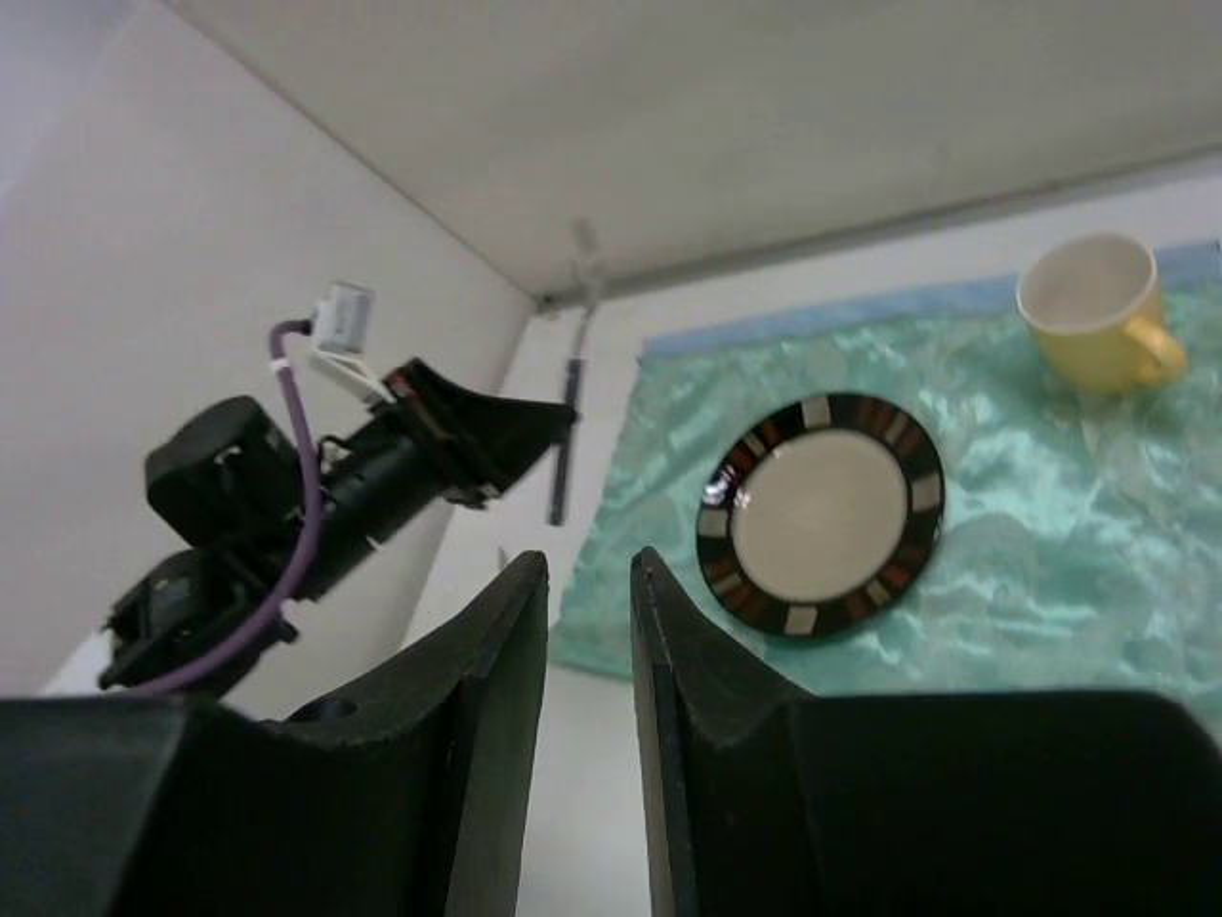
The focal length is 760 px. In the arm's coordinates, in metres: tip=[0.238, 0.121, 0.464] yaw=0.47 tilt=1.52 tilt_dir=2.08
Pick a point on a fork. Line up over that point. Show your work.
Fork: at (566, 430)
Where the gripper would land: (1080, 849)
Error right in the picture ~ -0.201 m
Error up in the picture ~ 0.266 m
Picture right, in the arm's axes = (cos(yaw), sin(yaw)) = (cos(0.47), sin(0.47)) = (0.892, 0.453)
Picture up, in the arm's axes = (-sin(yaw), cos(yaw)) = (-0.453, 0.892)
Move = error right * picture right + error up * picture up = -0.201 * (0.892, 0.453) + 0.266 * (-0.453, 0.892) = (-0.300, 0.146) m
Goal = tip + move = (0.238, 0.121) + (-0.300, 0.146) = (-0.062, 0.267) m
Distance to move = sqrt((-0.300)**2 + 0.146**2) = 0.334 m
Already lined up (within 0.02 m)? 0.334 >= 0.02, so no
